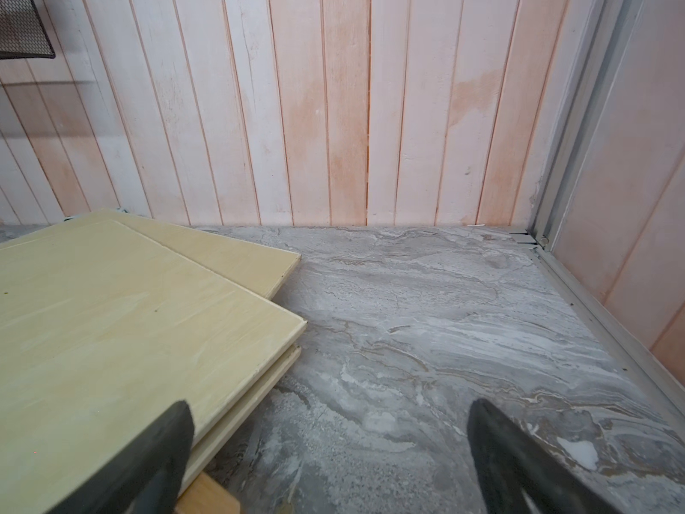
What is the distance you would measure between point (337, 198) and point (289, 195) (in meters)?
0.087

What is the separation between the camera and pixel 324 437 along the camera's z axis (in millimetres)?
210

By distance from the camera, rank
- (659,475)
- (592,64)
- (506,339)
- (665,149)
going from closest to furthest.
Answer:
(659,475) < (506,339) < (665,149) < (592,64)

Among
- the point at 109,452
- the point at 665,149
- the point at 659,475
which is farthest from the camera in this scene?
the point at 665,149

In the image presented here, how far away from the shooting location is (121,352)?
0.200 meters

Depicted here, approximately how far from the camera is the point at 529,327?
0.288 metres

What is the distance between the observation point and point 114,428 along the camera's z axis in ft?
0.511

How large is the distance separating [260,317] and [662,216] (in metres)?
0.416

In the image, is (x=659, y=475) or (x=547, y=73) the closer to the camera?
(x=659, y=475)

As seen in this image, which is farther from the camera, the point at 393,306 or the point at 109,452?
the point at 393,306

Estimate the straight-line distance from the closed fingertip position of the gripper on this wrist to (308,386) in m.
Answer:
0.158

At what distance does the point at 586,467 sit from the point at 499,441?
0.577 ft

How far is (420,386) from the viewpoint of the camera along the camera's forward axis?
240mm

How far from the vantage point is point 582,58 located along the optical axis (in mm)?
370

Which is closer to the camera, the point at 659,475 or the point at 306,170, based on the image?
the point at 659,475

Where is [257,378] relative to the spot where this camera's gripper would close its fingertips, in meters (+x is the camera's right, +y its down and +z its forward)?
(-0.054, 0.026, 0.095)

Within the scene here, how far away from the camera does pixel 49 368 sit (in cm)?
18.6

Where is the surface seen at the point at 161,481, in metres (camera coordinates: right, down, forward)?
(-0.051, 0.058, 0.079)

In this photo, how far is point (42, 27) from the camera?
1.403 ft

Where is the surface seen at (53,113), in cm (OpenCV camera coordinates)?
(-51.3, -23.7, 48.8)

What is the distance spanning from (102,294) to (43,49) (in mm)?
449

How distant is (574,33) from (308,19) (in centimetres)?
34.5

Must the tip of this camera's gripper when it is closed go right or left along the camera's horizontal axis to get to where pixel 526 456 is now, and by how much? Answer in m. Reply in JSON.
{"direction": "right", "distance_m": 0.047}

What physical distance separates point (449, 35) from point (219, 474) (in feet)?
1.669

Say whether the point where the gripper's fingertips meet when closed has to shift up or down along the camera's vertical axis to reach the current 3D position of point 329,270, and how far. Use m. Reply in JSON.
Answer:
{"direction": "up", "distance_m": 0.034}

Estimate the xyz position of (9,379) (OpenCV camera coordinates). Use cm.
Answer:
(-21.5, 7.3, 17.8)

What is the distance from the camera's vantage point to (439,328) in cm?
29.2
